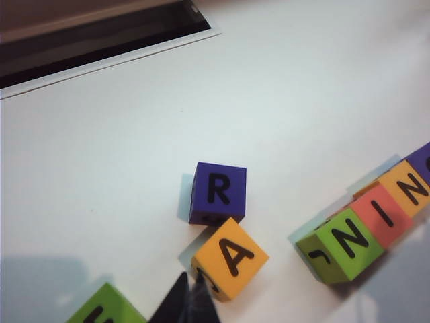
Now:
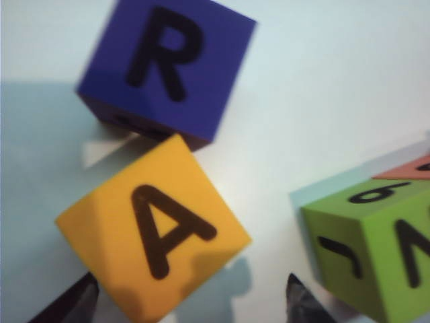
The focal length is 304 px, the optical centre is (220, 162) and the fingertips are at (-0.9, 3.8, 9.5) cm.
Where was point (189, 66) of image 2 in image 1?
[227, 190]
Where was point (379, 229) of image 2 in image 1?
[325, 235]
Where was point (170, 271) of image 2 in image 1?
[238, 273]
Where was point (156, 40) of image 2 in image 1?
[214, 184]
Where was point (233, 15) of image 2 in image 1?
[237, 168]
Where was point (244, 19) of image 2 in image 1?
[241, 168]
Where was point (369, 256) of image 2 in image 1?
[326, 248]
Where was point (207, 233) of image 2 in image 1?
[250, 255]
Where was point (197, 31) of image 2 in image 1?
[226, 177]
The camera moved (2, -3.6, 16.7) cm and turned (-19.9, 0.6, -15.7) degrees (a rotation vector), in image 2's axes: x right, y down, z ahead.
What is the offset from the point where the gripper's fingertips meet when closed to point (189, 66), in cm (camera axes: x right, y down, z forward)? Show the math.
In image 1: (227, 190)
Lens distortion: too large to triangulate
Depth by eye ≈ 10.5 cm
Right of the camera = (x - centre x) * depth / focal length = (189 - 220) * 10.5 / 304 = -1.1 cm
Down from the camera = (y - centre y) * depth / focal length = (66 - 162) * 10.5 / 304 = -3.3 cm
From the fingertips = (right, down, depth) - fingertips = (-1.1, -3.3, 10.5) - (-0.9, 3.8, 9.5) = (-0.2, -7.1, 1.0) cm
Between the fingers? no
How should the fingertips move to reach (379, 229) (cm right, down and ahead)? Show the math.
In image 1: (325, 235)
Lens distortion: small
With the camera's turn undone = (325, 235) rotated by (19.9, -0.6, 15.7) degrees = (309, 153)
Parallax in y = 153 - 229 = -76 px
Pixels from centre = 153 - 162 = -9 px
Depth = (focal length * move down - pixels from centre * move ahead) / parallax = (304 * (-3.6) - (-9) * 16.7) / (-76) = (-1094.4 - (-150.3)) / (-76) = -944.1 / (-76) = 12.4 cm
Right of the camera = (x - centre x) * depth / focal length = (379 - 220) * 12.4 / 304 = 6.5 cm
Down from the camera = (y - centre y) * depth / focal length = (229 - 162) * 12.4 / 304 = 2.7 cm
From the fingertips = (right, down, depth) - fingertips = (6.5, 2.7, 12.4) - (-0.9, 3.8, 9.5) = (7.4, -1.1, 2.9) cm
Between the fingers? no
